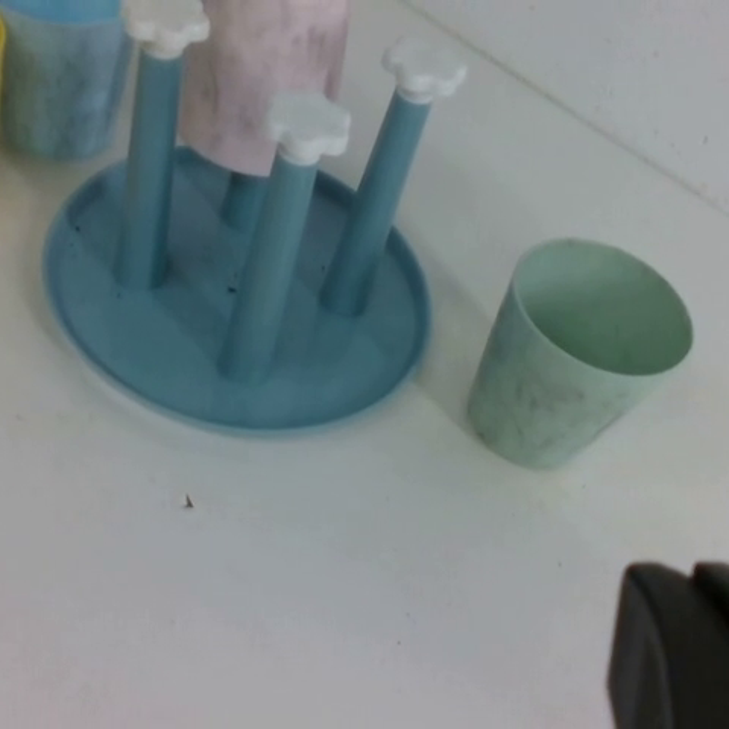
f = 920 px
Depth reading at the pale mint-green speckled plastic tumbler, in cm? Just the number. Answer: 43.4
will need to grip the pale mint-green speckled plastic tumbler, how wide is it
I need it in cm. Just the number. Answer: 7.0
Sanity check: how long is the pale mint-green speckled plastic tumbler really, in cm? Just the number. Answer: 10.4
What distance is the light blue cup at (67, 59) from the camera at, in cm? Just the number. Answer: 42.7
